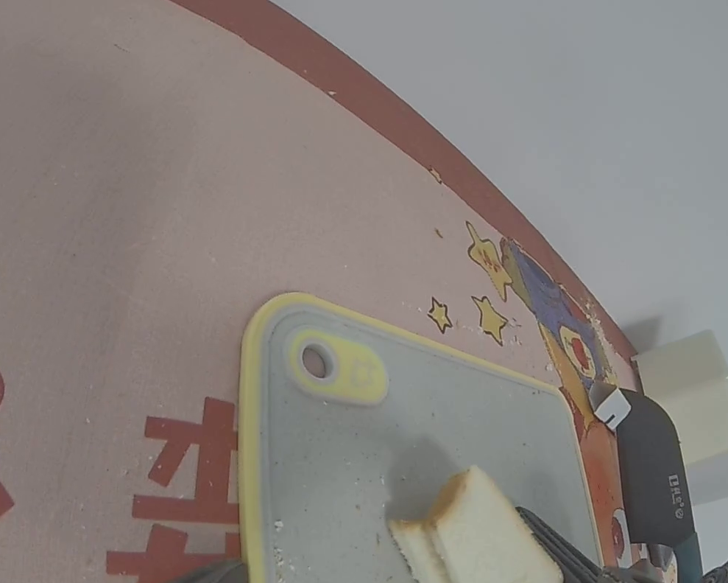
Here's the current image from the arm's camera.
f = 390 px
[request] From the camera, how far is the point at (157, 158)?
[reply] roughly 5.4 inches
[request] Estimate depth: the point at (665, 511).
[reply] roughly 9.6 inches
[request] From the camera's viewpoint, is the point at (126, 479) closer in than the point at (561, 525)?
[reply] yes
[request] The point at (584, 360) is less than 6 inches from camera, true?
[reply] no
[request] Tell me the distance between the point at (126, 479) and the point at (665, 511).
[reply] roughly 15.6 inches
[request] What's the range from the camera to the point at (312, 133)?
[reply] roughly 8.6 inches
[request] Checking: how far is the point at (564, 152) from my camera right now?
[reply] roughly 15.2 inches
